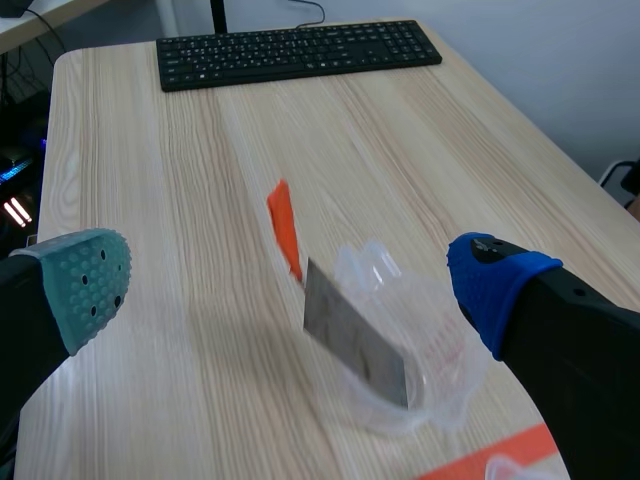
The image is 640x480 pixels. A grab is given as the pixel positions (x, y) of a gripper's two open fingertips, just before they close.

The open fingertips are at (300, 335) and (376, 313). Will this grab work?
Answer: Yes

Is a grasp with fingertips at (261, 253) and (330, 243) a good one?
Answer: No

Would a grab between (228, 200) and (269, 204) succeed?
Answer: No

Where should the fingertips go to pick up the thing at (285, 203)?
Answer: [[252, 233], [313, 221]]

